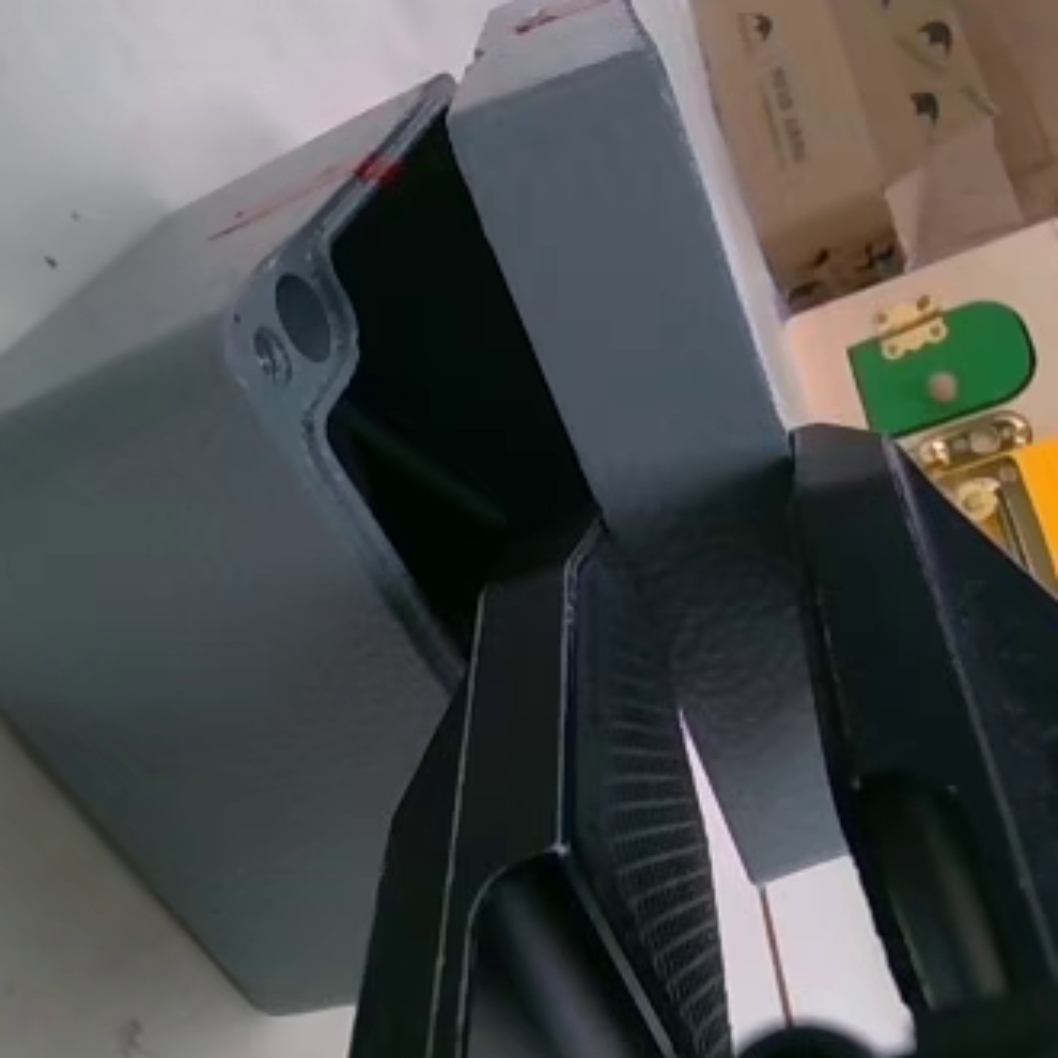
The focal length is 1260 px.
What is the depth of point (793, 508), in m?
0.081
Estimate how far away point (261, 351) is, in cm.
8.9
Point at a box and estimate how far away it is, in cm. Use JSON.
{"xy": [848, 81], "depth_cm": 56.7}
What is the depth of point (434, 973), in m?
0.060
